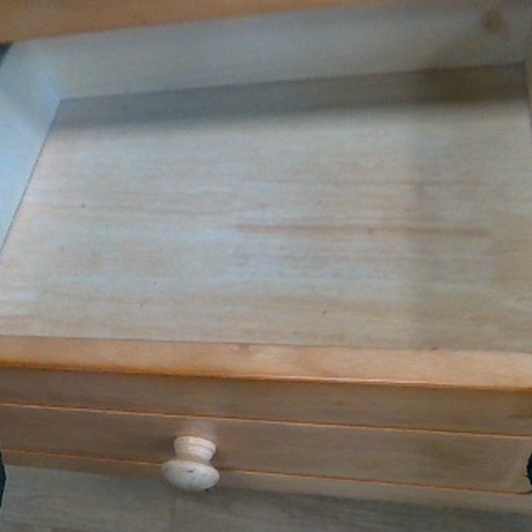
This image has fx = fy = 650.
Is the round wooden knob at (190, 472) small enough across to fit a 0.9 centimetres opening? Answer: No.
